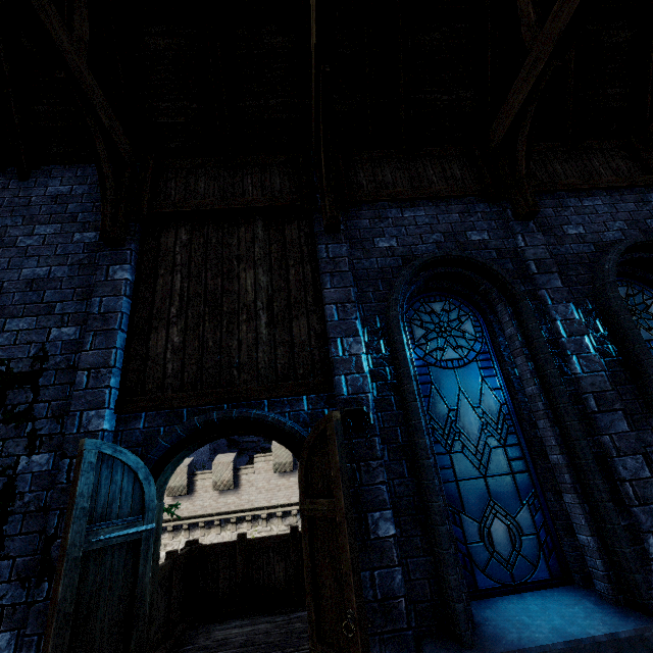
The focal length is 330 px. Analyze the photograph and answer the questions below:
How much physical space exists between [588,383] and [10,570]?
256 inches

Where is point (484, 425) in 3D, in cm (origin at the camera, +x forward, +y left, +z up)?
(421, -203, -128)

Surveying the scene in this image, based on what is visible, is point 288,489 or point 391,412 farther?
point 288,489

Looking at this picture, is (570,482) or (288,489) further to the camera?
(288,489)

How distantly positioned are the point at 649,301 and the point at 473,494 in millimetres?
4226

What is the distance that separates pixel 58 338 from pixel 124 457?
1.90 m

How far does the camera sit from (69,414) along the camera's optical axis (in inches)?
143

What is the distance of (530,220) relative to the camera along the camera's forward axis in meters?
5.02

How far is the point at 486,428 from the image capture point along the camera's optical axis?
4.21 m

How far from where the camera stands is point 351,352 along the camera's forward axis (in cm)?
405

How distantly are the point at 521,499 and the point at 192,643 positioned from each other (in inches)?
207

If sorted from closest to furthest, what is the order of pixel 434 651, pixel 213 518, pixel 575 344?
pixel 434 651
pixel 575 344
pixel 213 518

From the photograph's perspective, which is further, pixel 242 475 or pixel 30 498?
pixel 242 475

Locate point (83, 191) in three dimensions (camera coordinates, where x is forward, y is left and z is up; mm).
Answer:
(5020, 3741, 2078)

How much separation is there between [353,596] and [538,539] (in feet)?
8.13

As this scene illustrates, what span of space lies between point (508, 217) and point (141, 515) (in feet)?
20.3

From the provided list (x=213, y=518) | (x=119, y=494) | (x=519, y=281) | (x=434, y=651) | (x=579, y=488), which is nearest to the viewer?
(x=434, y=651)

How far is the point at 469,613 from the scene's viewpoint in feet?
10.0

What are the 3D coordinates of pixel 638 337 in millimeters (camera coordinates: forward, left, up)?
(4066, -3882, -133)

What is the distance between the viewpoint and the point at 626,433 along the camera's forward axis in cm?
379

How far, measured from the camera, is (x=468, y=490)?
3.90 metres

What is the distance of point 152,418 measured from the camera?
3.81 meters

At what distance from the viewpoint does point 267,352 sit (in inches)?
164
